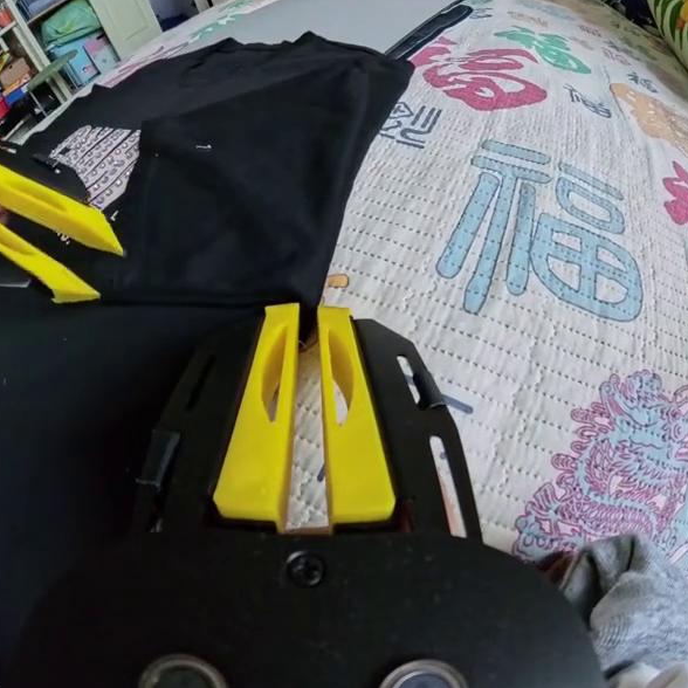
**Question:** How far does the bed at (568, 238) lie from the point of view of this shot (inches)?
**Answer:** ~14.6 in

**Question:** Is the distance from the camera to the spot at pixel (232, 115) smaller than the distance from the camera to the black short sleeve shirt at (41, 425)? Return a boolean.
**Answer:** false

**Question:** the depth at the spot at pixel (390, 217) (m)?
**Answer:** ~0.398 m

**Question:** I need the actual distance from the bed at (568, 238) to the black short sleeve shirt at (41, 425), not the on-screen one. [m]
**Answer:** ~0.734 m

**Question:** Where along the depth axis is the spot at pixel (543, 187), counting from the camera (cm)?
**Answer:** ~40.3 cm

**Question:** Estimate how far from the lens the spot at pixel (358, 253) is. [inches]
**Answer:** ~15.1 in

